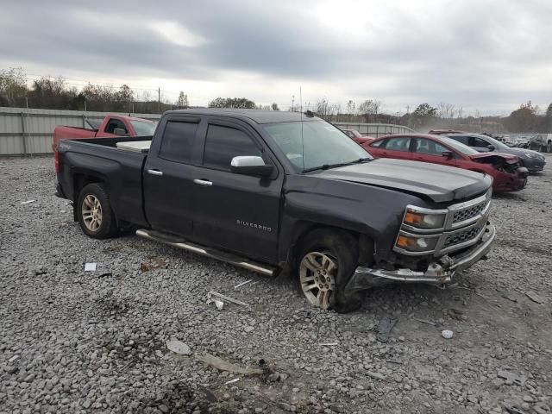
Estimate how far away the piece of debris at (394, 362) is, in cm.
352.1
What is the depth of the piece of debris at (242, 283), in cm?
491.8
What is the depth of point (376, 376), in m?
3.338
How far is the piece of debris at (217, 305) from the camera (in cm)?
443.0
